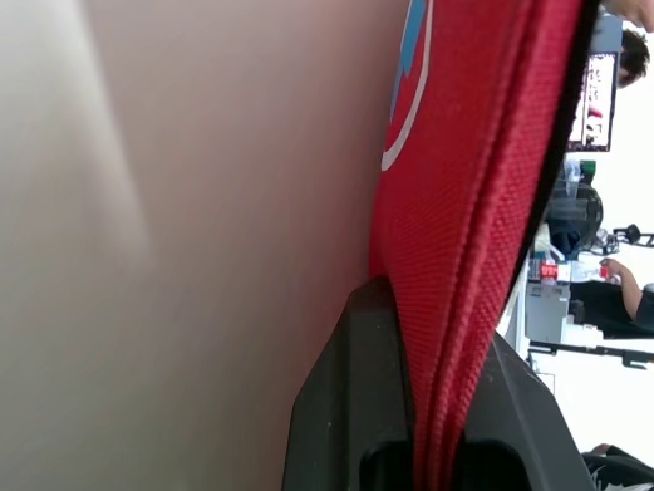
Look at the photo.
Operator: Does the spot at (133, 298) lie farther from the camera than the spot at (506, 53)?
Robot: yep
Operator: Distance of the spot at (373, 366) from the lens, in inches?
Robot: The camera is 2.5 inches from the spot at (373, 366).
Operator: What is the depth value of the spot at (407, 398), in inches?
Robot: The spot at (407, 398) sits about 2.4 inches away.
